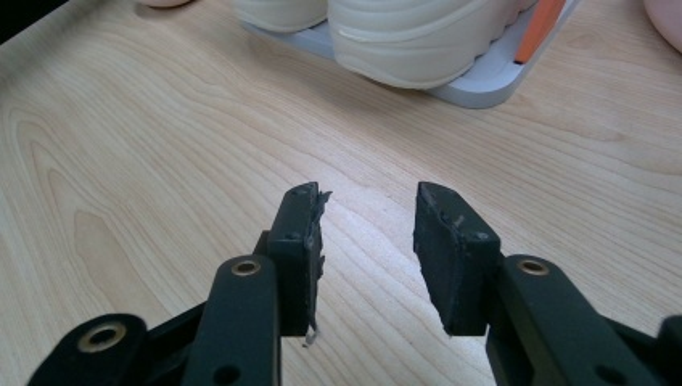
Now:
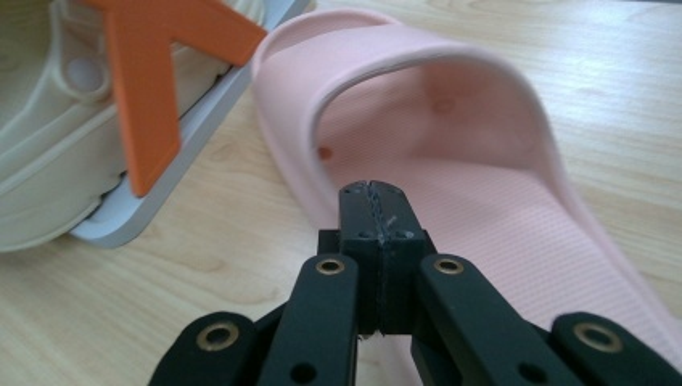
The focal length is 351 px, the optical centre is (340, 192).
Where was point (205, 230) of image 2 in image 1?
[586, 106]
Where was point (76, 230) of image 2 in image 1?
[453, 84]
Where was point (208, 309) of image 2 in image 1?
[617, 172]
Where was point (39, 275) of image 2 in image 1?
[401, 122]
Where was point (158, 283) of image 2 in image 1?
[545, 144]
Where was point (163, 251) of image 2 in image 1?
[540, 118]
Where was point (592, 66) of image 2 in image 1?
out of view
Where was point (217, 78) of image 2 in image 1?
out of view
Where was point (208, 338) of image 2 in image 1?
on the gripper
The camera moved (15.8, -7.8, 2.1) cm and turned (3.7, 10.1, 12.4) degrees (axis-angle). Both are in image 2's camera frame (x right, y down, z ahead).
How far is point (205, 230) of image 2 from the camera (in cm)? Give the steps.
Same point in image 1: (586, 106)
Lens distortion: small
Corrected for the turn = (586, 106) rotated by (-3.7, -10.1, -12.4) degrees = (482, 97)
Shift in x = 482 - 205 = 277 px
Pixels from centre = 482 - 340 = 142 px
Depth = (focal length * move right - pixels from centre * move ahead) / shift = (351 * 15.8 - 142 * 2.1) / 277 = (5545.8 - 298.2) / 277 = 5247.6 / 277 = 18.9 cm
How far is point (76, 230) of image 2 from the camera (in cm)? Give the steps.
Same point in image 1: (453, 84)
Lens distortion: small
Corrected for the turn = (453, 84) rotated by (-3.7, -10.1, -12.4) degrees = (365, 97)
Shift in x = 365 - 76 = 289 px
Pixels from centre = 365 - 340 = 25 px
Depth = (focal length * move right - pixels from centre * move ahead) / shift = (351 * 15.8 - 25 * 2.1) / 289 = (5545.8 - 52.5) / 289 = 5493.3 / 289 = 19.0 cm
